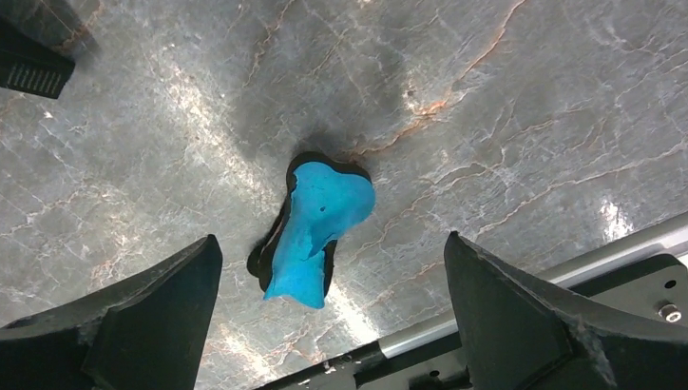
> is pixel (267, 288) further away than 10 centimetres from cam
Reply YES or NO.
YES
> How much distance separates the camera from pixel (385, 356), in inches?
10.0
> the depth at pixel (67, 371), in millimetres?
63
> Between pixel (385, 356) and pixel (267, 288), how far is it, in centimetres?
10.7
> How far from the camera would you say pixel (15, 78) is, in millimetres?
131
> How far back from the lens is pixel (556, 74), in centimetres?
17.3
